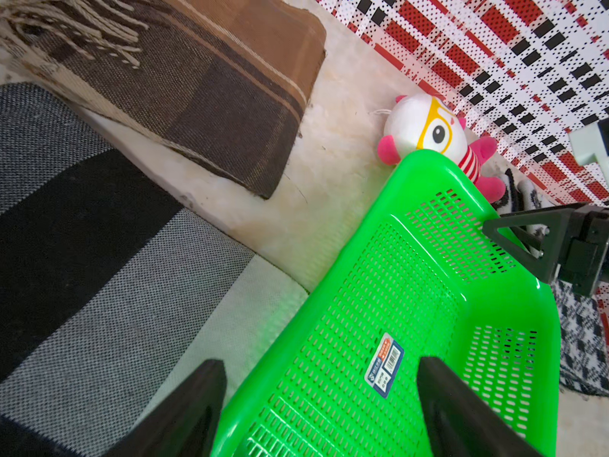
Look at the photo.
The spot at (x=395, y=416) sits 10.6 in from the camera.
The spot at (x=463, y=42) sits 17.3 in from the camera.
The spot at (x=157, y=425) sits 2.6 in from the camera.
